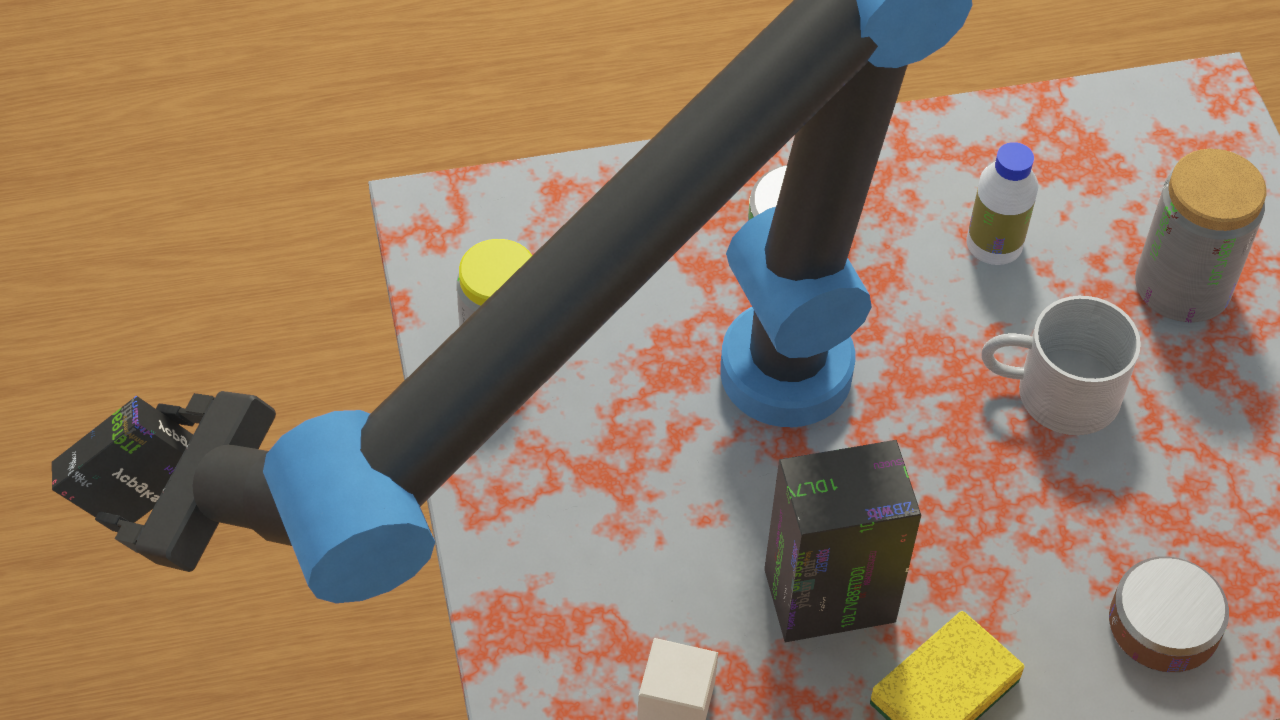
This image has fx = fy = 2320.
In this image, the depth of the box at column 840, row 539 is roughly 1.64 meters.
Between pixel column 248, row 591 and pixel column 788, row 9, the one that lies farther from the camera is pixel column 248, row 591.
Measured point to point, the sponge at column 949, row 676 and the box at column 840, row 539 are 0.16 meters apart.
The real-world distance between the bottle at column 1003, row 206 and pixel column 443, row 207 is approximately 0.47 meters.
